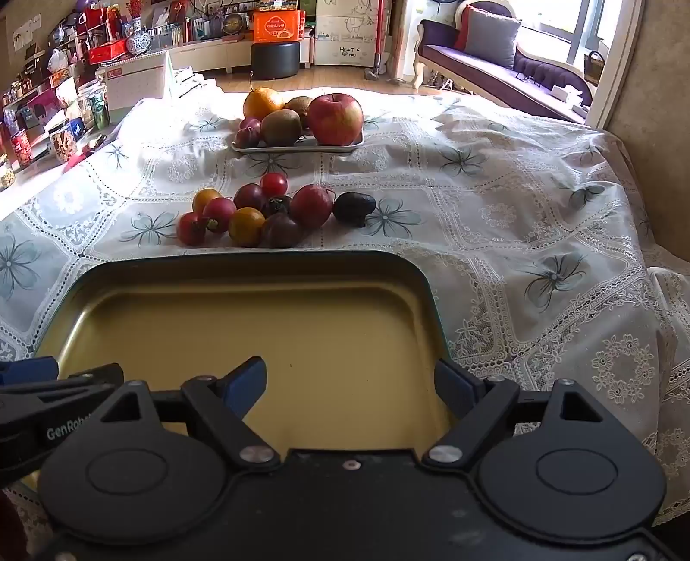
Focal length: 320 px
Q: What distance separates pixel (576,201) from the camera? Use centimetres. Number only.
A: 32
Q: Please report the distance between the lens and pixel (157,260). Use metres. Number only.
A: 0.24
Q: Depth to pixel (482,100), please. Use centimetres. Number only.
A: 73
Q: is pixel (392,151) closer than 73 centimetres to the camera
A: yes
